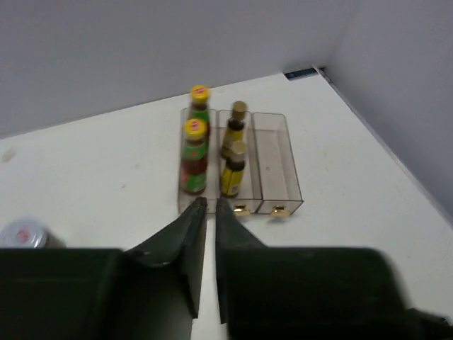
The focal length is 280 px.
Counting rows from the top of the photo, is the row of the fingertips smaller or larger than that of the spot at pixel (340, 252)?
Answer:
Smaller.
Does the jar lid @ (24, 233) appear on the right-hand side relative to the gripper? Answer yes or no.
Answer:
No.
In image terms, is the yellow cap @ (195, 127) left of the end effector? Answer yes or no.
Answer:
Yes.
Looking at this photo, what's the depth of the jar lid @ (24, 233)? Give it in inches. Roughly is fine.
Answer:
16 inches.
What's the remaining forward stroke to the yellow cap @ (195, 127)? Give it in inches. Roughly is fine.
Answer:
9 inches.
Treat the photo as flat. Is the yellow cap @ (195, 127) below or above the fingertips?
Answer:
Above.
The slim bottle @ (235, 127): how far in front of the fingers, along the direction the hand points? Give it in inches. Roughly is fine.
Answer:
13 inches.
